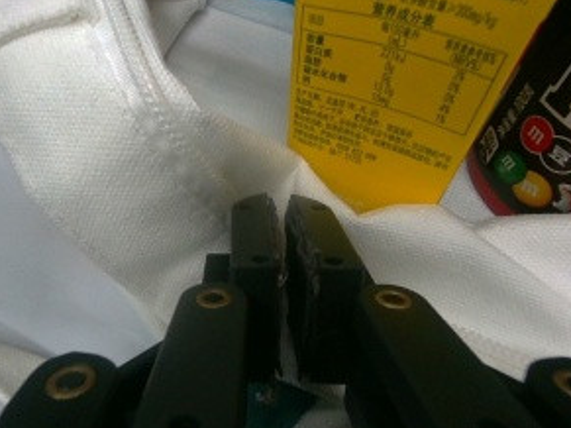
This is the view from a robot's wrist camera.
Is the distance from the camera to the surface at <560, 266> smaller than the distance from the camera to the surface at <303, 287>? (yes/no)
No
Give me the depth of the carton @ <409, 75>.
Roughly 3.3 inches
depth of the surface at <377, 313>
Roughly 2.6 inches
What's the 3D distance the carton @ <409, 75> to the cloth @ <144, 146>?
Roughly 2.1 inches
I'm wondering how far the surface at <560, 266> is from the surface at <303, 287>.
Roughly 2.6 inches
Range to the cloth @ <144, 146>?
Roughly 3.3 inches
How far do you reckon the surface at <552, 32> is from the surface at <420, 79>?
Roughly 1.6 inches
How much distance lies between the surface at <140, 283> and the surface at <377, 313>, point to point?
Roughly 2.3 inches
